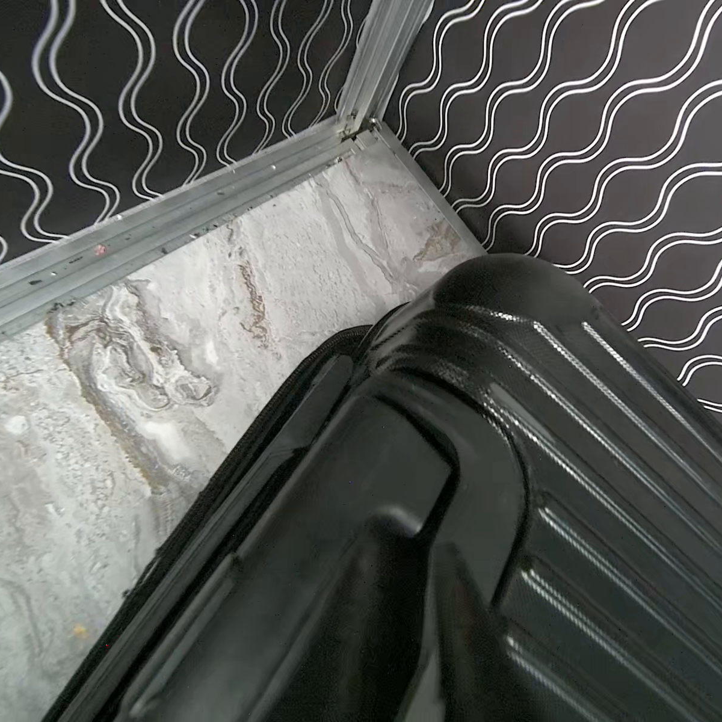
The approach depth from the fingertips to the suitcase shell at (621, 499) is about 5 cm.
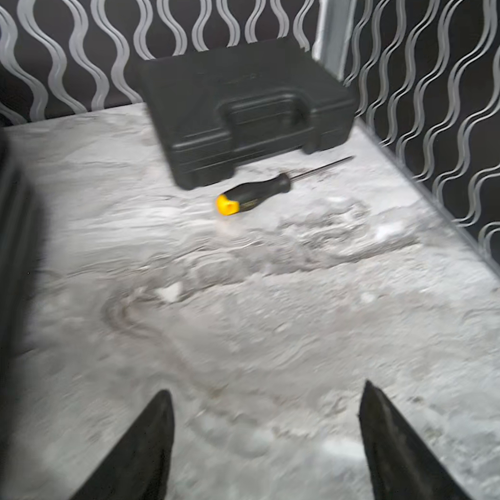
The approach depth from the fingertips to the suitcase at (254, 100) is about 34 cm.
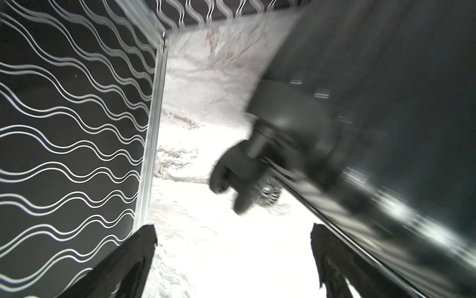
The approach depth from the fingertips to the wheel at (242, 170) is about 5 cm.
